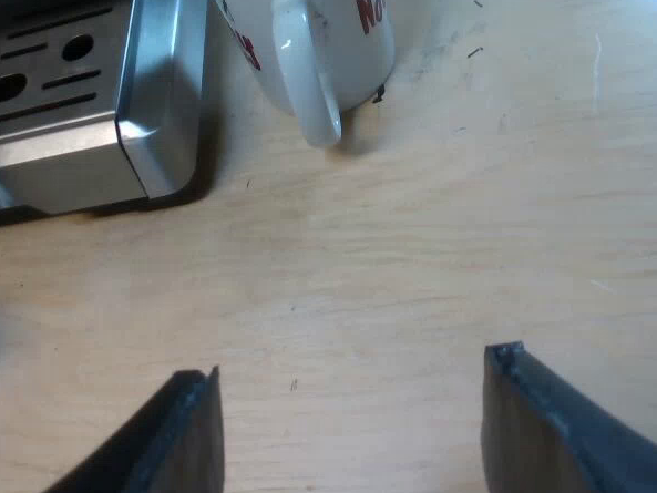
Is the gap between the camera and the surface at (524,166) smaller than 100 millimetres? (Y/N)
N
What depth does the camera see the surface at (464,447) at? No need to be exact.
266 millimetres
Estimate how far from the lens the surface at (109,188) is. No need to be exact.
348 millimetres
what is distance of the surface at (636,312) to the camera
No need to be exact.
275 millimetres
